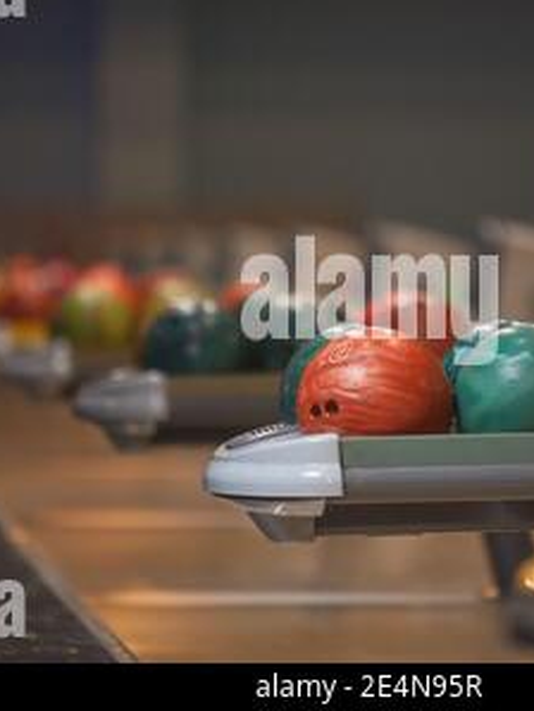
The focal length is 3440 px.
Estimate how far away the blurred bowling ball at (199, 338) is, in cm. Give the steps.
Edge pixels: (139, 348), (246, 344)
Actual span ≈ 20.7 cm
Apparent span = √((246 - 139)² + (348 - 344)²) = 107 px
Depth = focal length × actual span / apparent span = 3440 × 20.7 / 107 = 665.5 cm
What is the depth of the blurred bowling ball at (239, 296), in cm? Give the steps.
Edge pixels: (255, 282), (231, 314)
Actual span ≈ 8.5 cm
Apparent span = √((255 - 231)² + (314 - 282)²) = 40 px
Depth = focal length × actual span / apparent span = 3440 × 8.5 / 40 = 731.0 cm
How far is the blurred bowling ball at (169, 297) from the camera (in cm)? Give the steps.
Edge pixels: (138, 327), (204, 288)
Actual span ≈ 21.0 cm
Apparent span = √((204 - 138)² + (327 - 288)²) = 77 px
Depth = focal length × actual span / apparent span = 3440 × 21.0 / 77 = 938.2 cm
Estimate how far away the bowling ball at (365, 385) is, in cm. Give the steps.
Edge pixels: (295, 392), (451, 392)
Actual span ≈ 21.0 cm
Apparent span = 451 - 295 = 156 px
Depth = focal length × actual span / apparent span = 3440 × 21.0 / 156 = 463.1 cm
